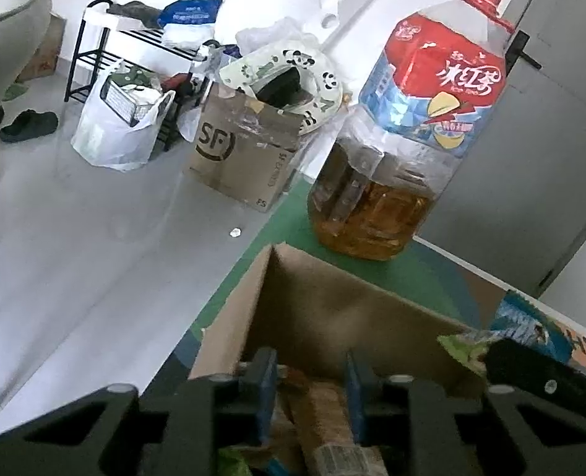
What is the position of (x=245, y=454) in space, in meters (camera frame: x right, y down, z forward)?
(-0.025, 0.111, 0.219)

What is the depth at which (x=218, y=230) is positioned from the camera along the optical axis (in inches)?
65.21

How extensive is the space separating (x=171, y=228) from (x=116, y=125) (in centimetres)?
44.2

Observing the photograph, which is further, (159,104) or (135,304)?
(159,104)

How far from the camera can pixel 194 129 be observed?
193.3 centimetres

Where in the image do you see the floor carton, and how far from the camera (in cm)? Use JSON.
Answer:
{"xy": [239, 155], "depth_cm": 172.8}

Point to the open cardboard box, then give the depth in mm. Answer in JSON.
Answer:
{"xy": [319, 313], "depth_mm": 256}

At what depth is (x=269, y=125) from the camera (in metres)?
1.646

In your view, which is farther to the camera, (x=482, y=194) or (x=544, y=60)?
(x=482, y=194)

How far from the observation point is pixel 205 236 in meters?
1.593

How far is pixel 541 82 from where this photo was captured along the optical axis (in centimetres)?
159.3

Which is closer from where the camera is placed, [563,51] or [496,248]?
[563,51]

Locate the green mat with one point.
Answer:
(300, 233)

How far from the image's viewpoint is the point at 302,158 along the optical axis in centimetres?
191.5

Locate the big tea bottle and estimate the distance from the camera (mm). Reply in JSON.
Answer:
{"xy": [409, 134], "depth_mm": 382}

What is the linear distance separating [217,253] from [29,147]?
0.883m

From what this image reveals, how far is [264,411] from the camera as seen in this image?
0.106 meters

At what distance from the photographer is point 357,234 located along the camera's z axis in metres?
0.438

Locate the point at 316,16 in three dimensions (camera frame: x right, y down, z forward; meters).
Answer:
(0.086, -0.884, 1.691)

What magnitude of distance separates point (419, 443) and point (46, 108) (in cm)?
218.1

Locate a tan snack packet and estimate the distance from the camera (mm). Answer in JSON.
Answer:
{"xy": [324, 425], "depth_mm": 228}

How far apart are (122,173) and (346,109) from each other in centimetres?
89.9
